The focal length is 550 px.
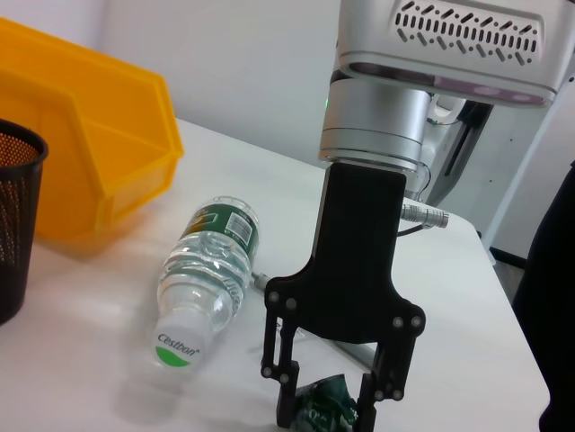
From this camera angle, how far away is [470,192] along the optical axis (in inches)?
78.20

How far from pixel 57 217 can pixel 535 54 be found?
12.94 inches

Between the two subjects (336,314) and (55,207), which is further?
(55,207)

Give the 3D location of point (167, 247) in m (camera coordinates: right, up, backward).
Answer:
(-0.097, -0.024, -0.466)

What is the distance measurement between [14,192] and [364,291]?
0.188 meters

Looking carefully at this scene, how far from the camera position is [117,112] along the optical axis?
0.501m

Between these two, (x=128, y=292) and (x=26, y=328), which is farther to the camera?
(x=128, y=292)

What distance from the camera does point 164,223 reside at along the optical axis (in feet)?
1.646

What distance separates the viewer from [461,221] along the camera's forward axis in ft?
2.554

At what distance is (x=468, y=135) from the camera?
6.319 feet

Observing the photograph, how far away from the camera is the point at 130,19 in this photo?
815mm

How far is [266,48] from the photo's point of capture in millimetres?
803

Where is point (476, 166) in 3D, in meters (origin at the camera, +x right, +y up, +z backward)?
(0.693, 0.183, -1.953)

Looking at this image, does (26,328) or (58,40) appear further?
(58,40)

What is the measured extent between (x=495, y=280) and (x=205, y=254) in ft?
1.288

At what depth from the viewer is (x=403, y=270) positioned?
57.0cm

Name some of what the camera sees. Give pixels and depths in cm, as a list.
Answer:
- bottle [205, 274]: 34.8 cm
- plastic scrap [328, 408]: 31.1 cm

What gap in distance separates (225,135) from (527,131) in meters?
1.400
